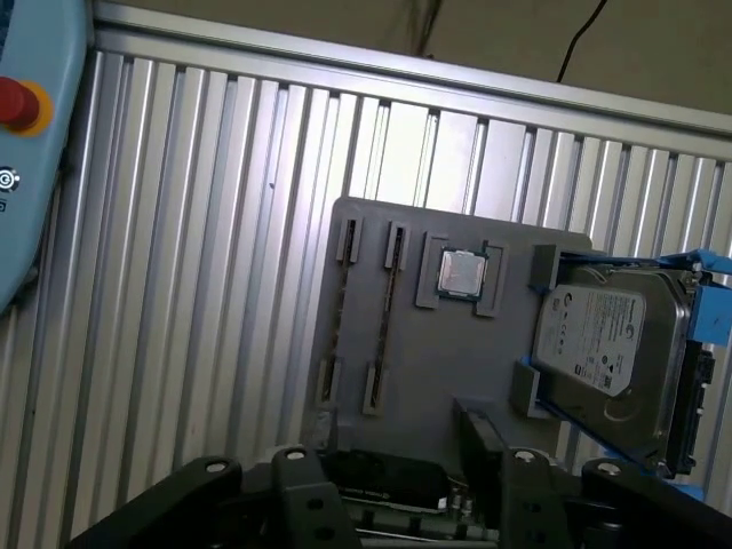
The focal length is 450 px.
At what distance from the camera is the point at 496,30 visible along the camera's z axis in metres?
0.96

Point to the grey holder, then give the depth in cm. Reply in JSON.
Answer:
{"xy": [446, 355], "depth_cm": 35.3}

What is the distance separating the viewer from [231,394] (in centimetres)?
35.6

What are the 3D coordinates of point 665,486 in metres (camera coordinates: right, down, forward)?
(0.063, 0.044, 0.095)

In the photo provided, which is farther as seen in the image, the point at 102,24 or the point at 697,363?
the point at 102,24

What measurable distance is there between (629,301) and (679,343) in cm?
4.1

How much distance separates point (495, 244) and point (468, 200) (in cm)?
4.2

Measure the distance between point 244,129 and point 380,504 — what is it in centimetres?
28.5

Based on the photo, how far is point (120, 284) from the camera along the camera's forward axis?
34.9 cm

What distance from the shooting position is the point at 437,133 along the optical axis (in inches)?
13.88

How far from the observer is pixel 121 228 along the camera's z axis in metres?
0.35

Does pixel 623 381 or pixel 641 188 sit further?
pixel 641 188

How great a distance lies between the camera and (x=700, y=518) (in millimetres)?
84

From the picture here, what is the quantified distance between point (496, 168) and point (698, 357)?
0.20 metres

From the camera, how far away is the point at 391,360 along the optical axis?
1.156 feet

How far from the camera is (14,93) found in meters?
0.28

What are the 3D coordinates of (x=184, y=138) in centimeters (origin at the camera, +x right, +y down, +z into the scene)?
(-14.0, -10.8, 34.6)

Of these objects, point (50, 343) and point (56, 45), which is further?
point (50, 343)
